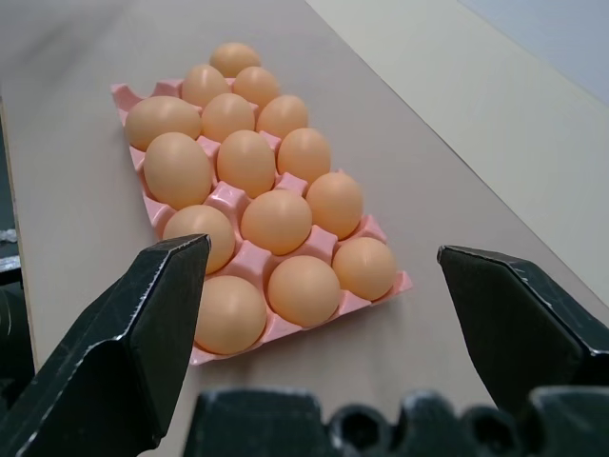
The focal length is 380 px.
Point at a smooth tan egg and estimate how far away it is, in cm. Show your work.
Position in the image: (155, 116)
Endpoints: (124, 129), (197, 112)
Apparent size = √((197 - 124)² + (129 - 112)²) = 75 px
True size ≈ 4.9 cm
Depth = focal length × true size / apparent size = 380 × 4.9 / 75 = 24.8 cm
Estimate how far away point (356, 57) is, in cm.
47.3
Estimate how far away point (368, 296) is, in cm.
21.4
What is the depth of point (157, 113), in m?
0.248
